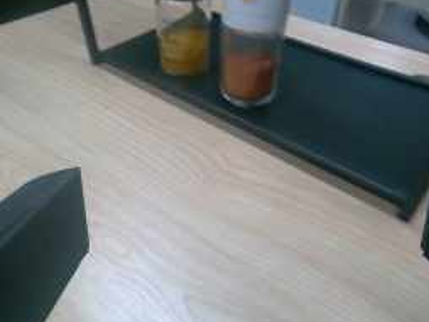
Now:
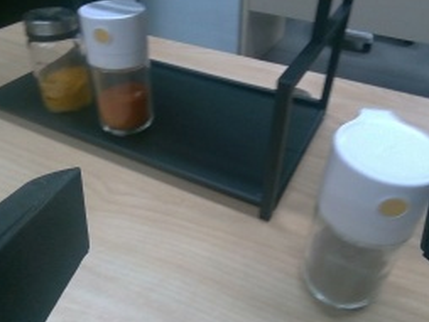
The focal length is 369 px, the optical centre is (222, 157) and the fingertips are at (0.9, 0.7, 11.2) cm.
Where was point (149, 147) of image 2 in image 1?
[272, 122]
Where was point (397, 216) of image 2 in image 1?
out of view
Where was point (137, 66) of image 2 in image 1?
[276, 32]
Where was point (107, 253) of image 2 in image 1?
[228, 230]
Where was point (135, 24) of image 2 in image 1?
out of view
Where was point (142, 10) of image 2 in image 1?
out of view
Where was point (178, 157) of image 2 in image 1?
[301, 137]
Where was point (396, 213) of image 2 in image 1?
out of view
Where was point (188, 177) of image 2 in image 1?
[313, 161]
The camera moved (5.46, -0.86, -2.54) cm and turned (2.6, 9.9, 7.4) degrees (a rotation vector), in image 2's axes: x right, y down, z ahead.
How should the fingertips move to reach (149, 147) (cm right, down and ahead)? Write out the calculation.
Match in image 1: (272, 122)
Lens distortion: small
With the camera's turn undone = (272, 122) rotated by (-2.6, -9.9, -7.4) degrees = (204, 137)
Parallax in x = 204 - 149 = 55 px
Pixels from centre = 204 - 222 = -18 px
Depth = (focal length * move right - pixels from centre * move ahead) / parallax = (369 * 5.46 - (-18) * (-2.54)) / 55 = (2014.74 - 45.72) / 55 = 1969.02 / 55 = 35.8 cm
Right of the camera = (x - centre x) * depth / focal length = (149 - 222) * 35.8 / 369 = -7.1 cm
Down from the camera = (y - centre y) * depth / focal length = (147 - 157) * 35.8 / 369 = -1.0 cm
From the fingertips = (right, down, depth) - fingertips = (-7.1, -1.0, 35.8) - (0.9, 0.7, 11.2) = (-8.0, -1.7, 24.6) cm
Would closing now pinch that exact spot? no
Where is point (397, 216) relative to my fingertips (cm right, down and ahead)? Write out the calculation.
Match in image 1: out of view, so can't triangulate
Depth ~ 17.7 cm
Right of the camera = (x - centre x) * depth / focal length = (397 - 222) * 17.7 / 369 = 8.4 cm
Down from the camera = (y - centre y) * depth / focal length = (216 - 157) * 17.7 / 369 = 2.8 cm
From the fingertips = (right, down, depth) - fingertips = (8.4, 2.8, 17.7) - (0.9, 0.7, 11.2) = (7.5, 2.1, 6.5) cm
Would closing now pinch that exact spot? no
